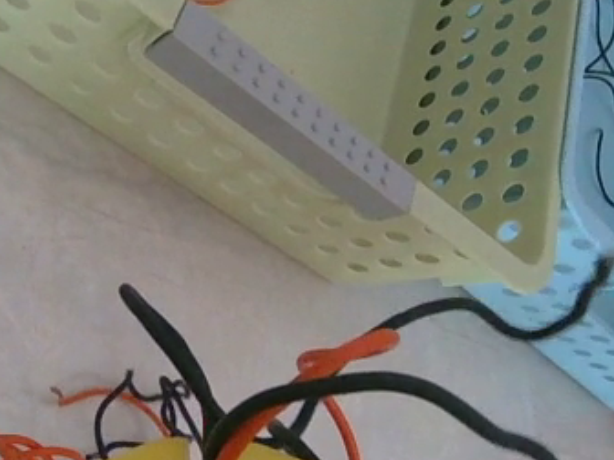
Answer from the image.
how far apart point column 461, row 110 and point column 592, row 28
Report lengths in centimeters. 23.7 cm.
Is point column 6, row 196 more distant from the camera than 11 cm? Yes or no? Yes.
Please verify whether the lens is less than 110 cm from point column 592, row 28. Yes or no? Yes.
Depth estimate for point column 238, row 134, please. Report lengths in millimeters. 195 mm.
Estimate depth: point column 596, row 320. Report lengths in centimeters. 31.2 cm.
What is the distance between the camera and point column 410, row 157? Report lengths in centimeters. 30.3 cm.
